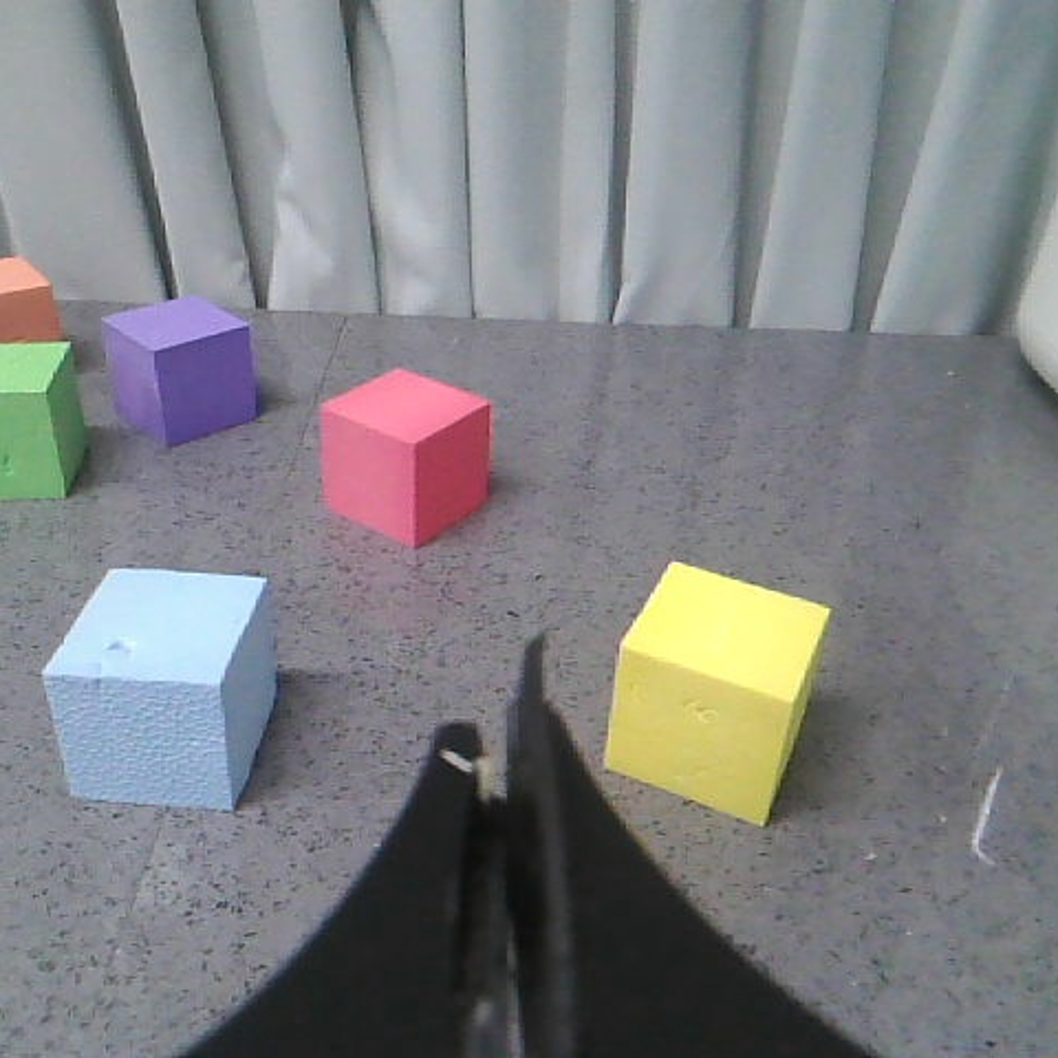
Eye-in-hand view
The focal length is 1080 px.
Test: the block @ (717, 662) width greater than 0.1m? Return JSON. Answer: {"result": false}
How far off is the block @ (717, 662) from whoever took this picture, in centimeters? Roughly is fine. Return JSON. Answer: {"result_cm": 37}
